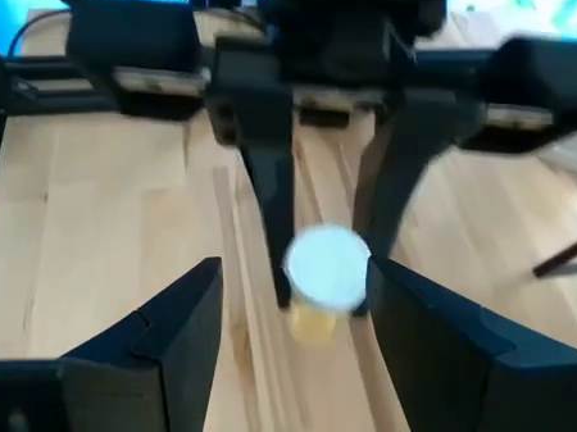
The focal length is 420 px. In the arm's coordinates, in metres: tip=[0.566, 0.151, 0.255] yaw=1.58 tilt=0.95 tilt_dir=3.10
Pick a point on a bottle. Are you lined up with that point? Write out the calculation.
Bottle: at (325, 278)
Where the gripper would land if lowered straight down: (252, 406)
Error right in the picture ≈ 0.012 m
Error up in the picture ≈ 0.008 m
Picture right, in the arm's axes = (cos(yaw), sin(yaw)) = (cos(1.58), sin(1.58)) = (-0.009, 1.000)
Picture up, in the arm's axes = (-sin(yaw), cos(yaw)) = (-1.000, -0.009)
Move = error right · picture right + error up · picture up = 0.012 · (-0.009, 1.000) + 0.008 · (-1.000, -0.009) = (-0.008, 0.012) m
New position = tip + move = (0.566, 0.151) + (-0.008, 0.012) = (0.558, 0.163) m
Distance to move = √((-0.008)² + 0.012²) = 0.014 m
Lined up (within 0.02 m)? 0.014 < 0.02, so yes
